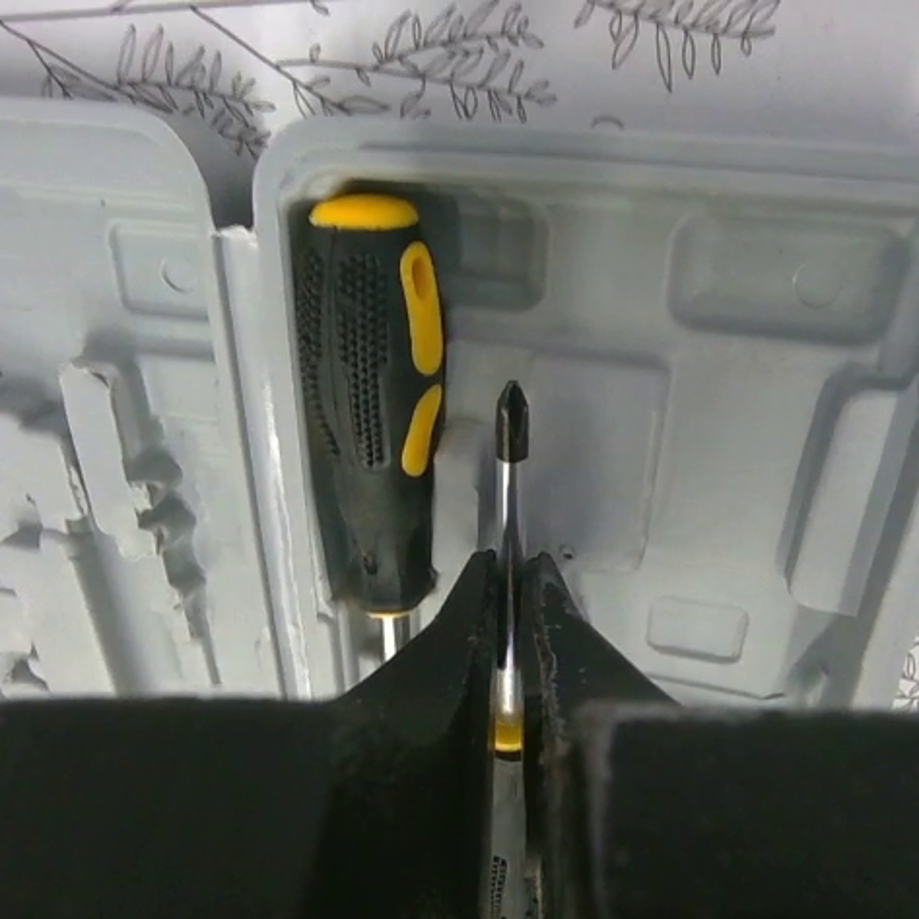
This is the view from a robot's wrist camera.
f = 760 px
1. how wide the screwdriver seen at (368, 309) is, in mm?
About 25 mm
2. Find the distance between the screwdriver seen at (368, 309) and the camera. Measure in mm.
About 125 mm
